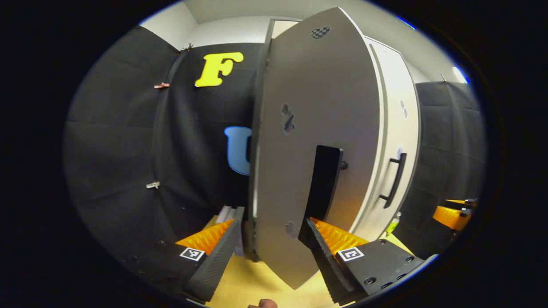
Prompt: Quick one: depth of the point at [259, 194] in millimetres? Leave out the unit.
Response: 371

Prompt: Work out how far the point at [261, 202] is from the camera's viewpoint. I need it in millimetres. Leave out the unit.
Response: 363

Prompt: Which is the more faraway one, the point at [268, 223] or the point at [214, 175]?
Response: point at [214, 175]

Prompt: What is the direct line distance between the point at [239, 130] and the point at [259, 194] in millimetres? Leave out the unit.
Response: 594

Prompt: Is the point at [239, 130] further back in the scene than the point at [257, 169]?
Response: Yes

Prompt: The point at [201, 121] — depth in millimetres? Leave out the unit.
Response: 795

